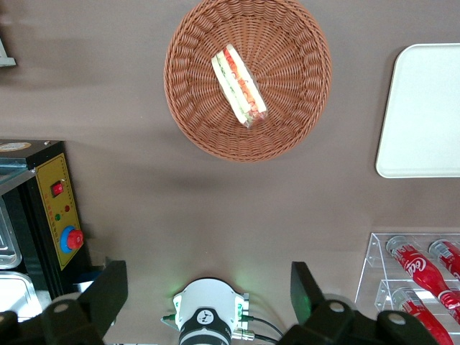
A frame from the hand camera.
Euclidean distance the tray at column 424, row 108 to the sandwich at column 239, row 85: 39 centimeters
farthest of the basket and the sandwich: The basket
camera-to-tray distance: 56 centimeters
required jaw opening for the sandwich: 5 centimeters
